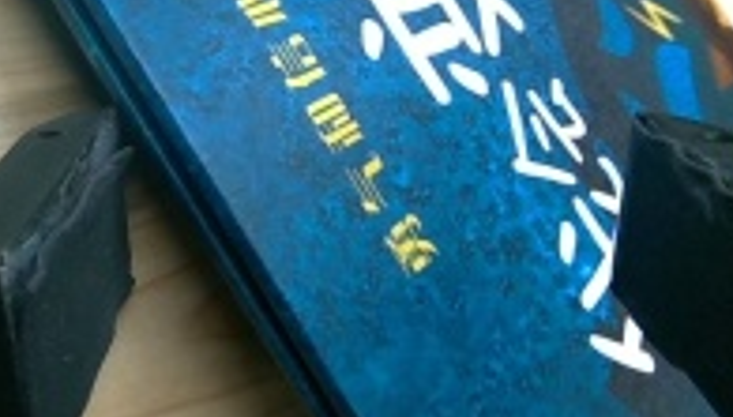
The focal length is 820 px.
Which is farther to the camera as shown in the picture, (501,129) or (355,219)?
(501,129)

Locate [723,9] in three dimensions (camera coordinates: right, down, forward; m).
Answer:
(0.094, -0.053, 0.222)

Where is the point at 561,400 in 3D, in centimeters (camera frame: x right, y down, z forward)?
(2.7, 2.7, 12.1)

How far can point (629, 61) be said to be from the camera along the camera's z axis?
0.182 metres

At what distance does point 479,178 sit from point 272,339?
48 millimetres

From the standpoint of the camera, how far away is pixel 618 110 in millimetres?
173

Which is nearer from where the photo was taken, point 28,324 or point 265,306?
point 28,324

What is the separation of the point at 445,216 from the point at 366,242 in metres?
0.019

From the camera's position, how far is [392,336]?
0.100 m

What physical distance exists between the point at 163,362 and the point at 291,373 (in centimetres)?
2.3

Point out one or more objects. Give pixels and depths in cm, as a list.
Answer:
- book [400, 80]: 12.2 cm

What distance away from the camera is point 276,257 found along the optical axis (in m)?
0.092

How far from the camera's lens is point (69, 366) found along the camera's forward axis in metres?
0.073

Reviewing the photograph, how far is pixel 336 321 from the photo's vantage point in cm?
9.5

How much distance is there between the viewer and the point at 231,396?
4.51 inches

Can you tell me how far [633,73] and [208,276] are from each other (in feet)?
0.361

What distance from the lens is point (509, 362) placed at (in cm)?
11.5

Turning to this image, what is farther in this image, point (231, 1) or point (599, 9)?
point (599, 9)
